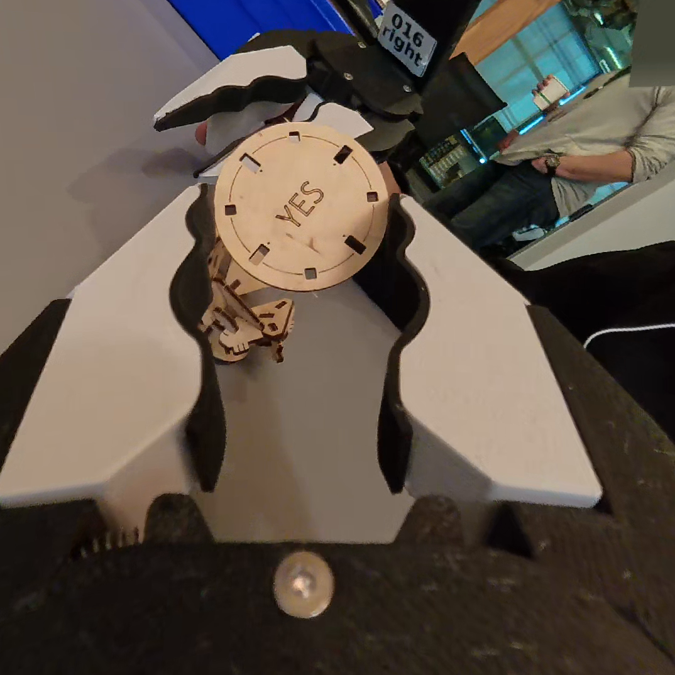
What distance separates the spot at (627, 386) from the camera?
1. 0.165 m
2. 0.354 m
2
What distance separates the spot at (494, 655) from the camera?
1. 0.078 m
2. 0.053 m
2
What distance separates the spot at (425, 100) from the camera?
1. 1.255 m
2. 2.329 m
2
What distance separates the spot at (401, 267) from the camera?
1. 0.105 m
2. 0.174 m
1
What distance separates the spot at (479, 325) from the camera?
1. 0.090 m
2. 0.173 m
1
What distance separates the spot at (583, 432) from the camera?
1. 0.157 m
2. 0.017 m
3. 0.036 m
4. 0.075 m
4
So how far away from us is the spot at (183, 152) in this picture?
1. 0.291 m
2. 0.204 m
1
